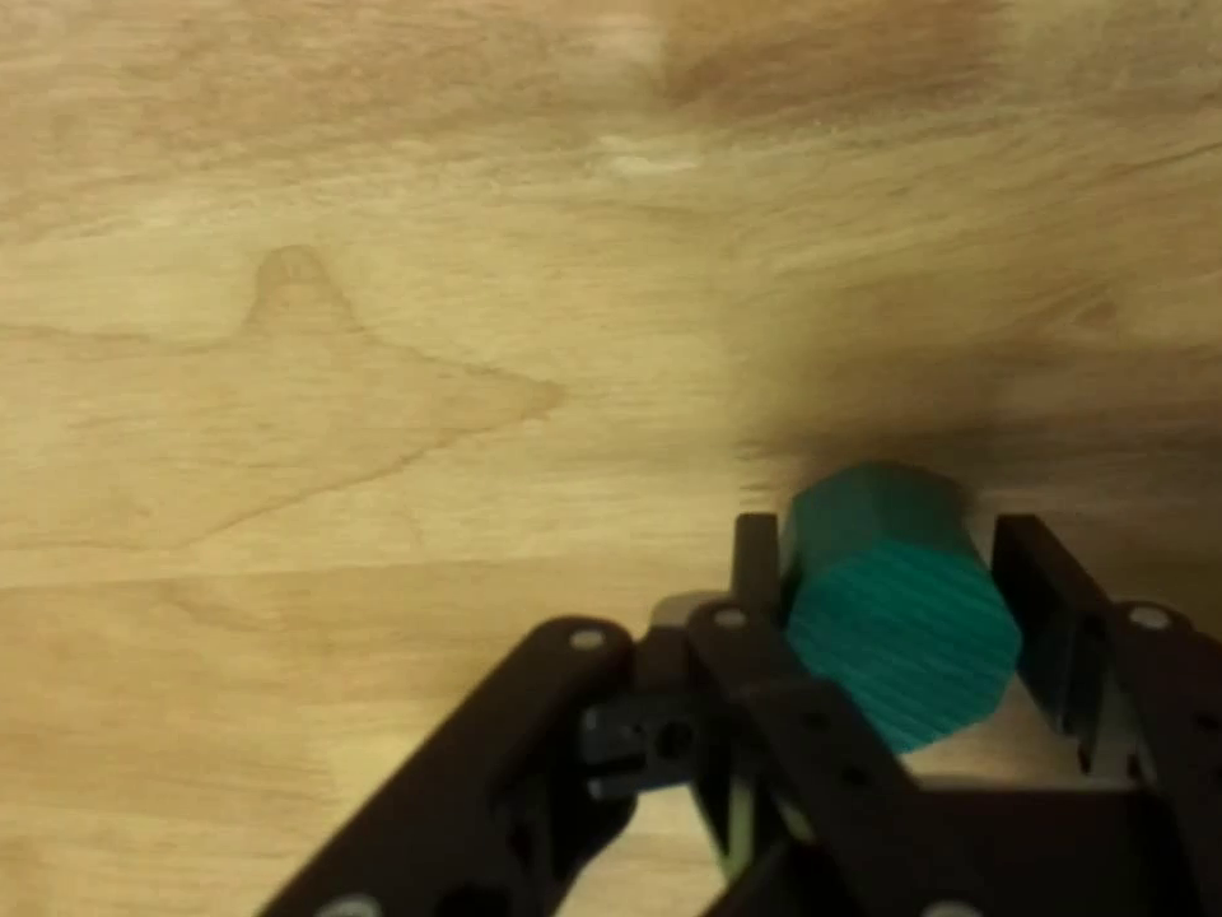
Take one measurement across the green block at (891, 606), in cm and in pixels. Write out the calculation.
True size ≈ 5.2 cm
Edge pixels: (835, 473), (946, 736)
Size in the image = √((946 - 835)² + (736 - 473)²) = 285 px
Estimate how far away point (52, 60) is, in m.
0.18
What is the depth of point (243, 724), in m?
0.23
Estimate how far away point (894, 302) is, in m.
0.17
